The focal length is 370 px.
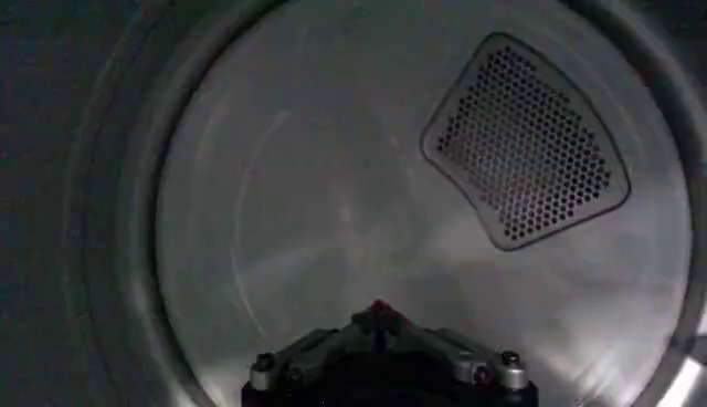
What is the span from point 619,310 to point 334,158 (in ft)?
0.650

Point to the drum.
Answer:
(333, 211)

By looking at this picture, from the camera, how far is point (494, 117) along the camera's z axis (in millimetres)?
221

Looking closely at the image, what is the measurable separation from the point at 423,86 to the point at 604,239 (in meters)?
0.144

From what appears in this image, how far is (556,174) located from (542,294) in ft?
0.240

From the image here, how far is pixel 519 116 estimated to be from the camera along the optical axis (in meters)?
0.216

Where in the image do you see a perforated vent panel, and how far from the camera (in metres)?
[525,137], 0.214 metres

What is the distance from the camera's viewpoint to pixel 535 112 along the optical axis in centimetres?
21.3

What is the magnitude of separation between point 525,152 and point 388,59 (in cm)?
10.3

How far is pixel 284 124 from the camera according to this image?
252mm

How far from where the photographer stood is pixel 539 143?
0.697 ft

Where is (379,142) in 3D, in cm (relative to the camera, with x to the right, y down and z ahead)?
(1.9, -4.1, 24.4)

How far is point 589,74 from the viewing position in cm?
21.1

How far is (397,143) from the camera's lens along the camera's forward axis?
242mm

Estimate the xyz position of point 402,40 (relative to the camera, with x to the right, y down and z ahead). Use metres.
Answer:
(0.032, -0.103, 0.228)

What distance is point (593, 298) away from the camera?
0.217 metres
